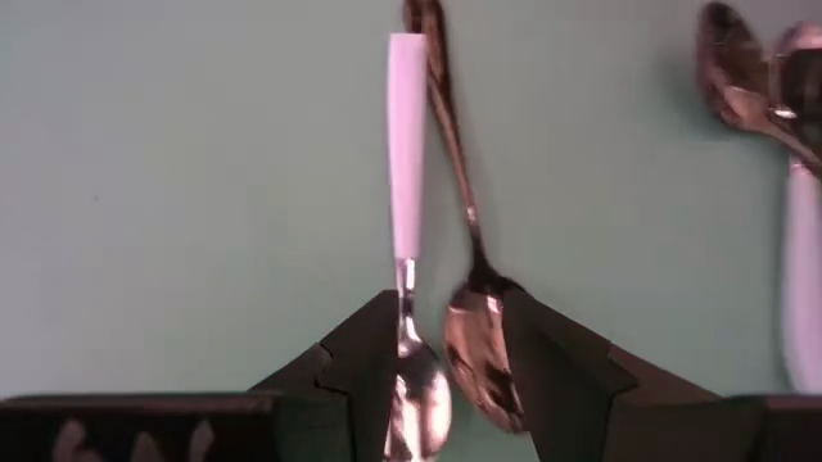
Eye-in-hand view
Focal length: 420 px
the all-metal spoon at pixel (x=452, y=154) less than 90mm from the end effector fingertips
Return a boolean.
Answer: true
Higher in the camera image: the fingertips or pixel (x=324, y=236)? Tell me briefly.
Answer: In the camera image, pixel (x=324, y=236) appears higher than the fingertips.
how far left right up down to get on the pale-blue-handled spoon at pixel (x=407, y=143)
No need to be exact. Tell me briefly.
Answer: Shift it 13mm to the left and 35mm up.
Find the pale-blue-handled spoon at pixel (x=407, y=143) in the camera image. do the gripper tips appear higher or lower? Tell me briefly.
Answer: The gripper tips are lower in the camera image.
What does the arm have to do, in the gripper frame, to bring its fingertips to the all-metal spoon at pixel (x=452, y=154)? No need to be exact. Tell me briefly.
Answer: Move 4mm to the right, 30mm up and 65mm forward.
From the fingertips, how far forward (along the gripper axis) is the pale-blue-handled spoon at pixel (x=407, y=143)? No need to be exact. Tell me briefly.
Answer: Something like 59mm.
